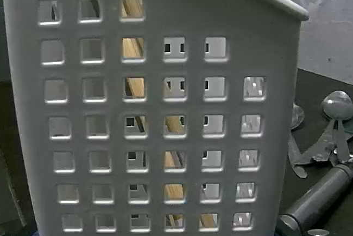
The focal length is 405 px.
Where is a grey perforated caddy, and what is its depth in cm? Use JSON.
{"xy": [153, 96], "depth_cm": 9.2}
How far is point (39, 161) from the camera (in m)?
0.097
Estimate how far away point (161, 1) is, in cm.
8.5
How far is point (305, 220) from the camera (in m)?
0.228
